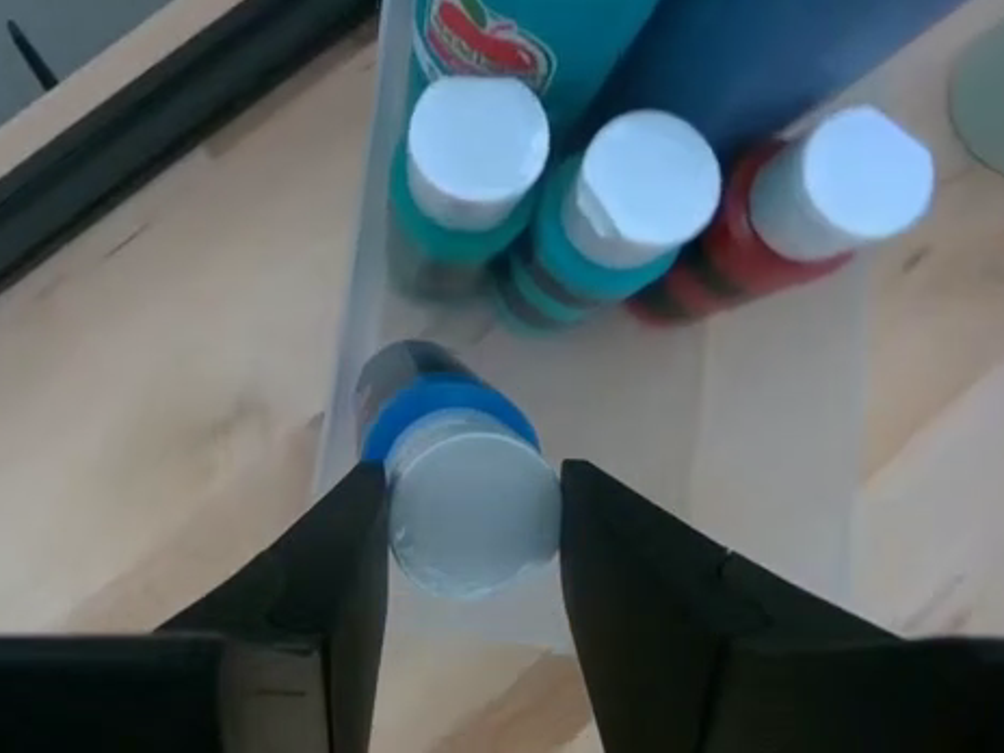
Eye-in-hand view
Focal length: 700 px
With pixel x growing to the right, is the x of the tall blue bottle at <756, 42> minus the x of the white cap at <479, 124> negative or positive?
Positive

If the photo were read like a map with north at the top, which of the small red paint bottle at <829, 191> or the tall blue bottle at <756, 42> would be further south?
The small red paint bottle

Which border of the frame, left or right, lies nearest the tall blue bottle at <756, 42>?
Right

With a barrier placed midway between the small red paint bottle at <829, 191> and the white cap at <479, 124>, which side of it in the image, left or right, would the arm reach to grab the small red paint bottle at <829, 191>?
Right

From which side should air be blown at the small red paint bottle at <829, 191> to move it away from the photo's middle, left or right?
Left

